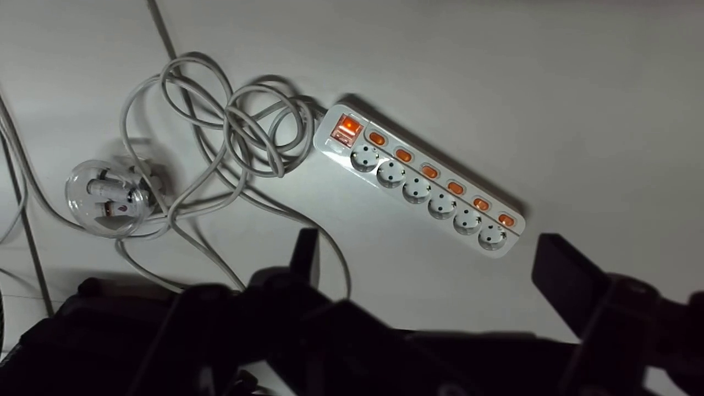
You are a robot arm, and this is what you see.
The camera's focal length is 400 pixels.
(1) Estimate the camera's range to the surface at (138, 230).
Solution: Roughly 65 centimetres.
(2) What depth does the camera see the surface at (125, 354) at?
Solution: 60 centimetres from the camera.
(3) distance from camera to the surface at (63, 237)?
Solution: Somewhere near 68 centimetres.
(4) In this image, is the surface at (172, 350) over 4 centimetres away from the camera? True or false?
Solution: True.
